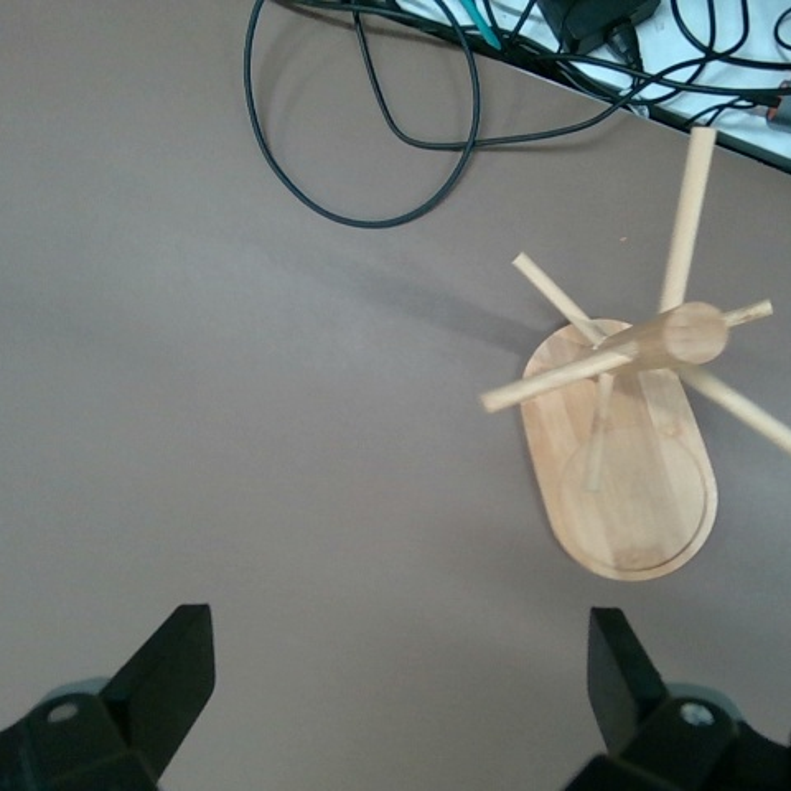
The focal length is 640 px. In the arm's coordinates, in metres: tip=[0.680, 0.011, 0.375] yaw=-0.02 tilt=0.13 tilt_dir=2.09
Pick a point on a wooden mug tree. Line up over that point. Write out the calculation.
Wooden mug tree: at (627, 485)
Going straight down, the gripper lands at: (458, 484)
Error right in the picture ≈ 0.139 m
Error up in the picture ≈ -0.002 m
Picture right, in the arm's axes = (cos(yaw), sin(yaw)) = (cos(-0.02), sin(-0.02)) = (1.000, -0.020)
Picture up, in the arm's axes = (-sin(yaw), cos(yaw)) = (0.020, 1.000)
Move = error right × picture right + error up × picture up = 0.139 × (1.000, -0.020) + (-0.002) × (0.020, 1.000) = (0.139, -0.005) m
Goal = tip + move = (0.680, 0.011) + (0.139, -0.005) = (0.819, 0.006) m
Distance to move = √(0.139² + (-0.005)²) = 0.139 m
Already lined up (within 0.02 m)? 0.139 ≥ 0.02, so no
